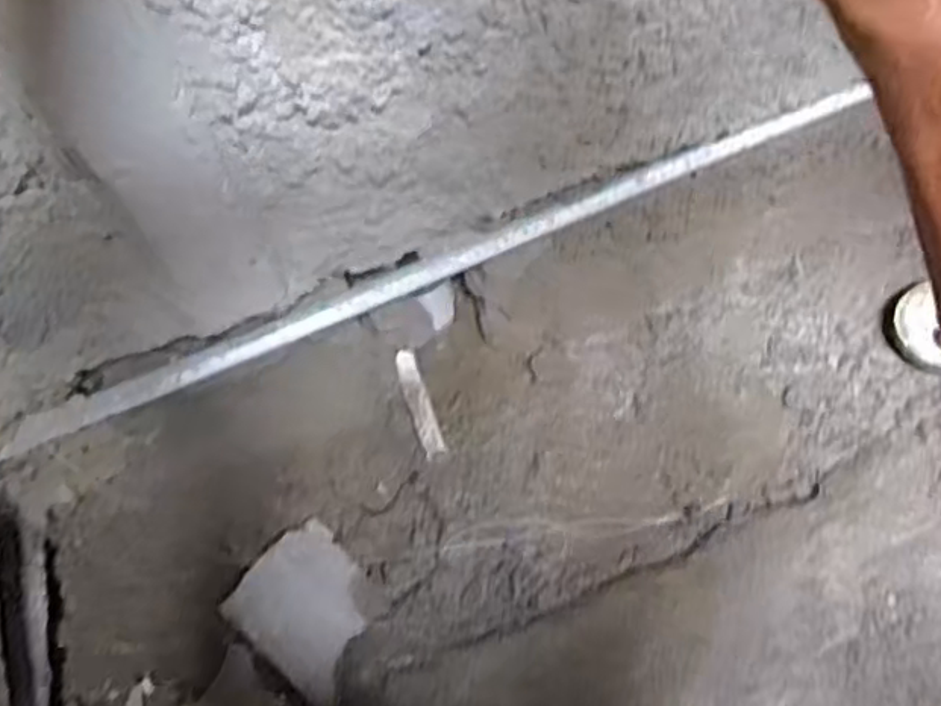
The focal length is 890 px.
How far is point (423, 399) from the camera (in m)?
0.867
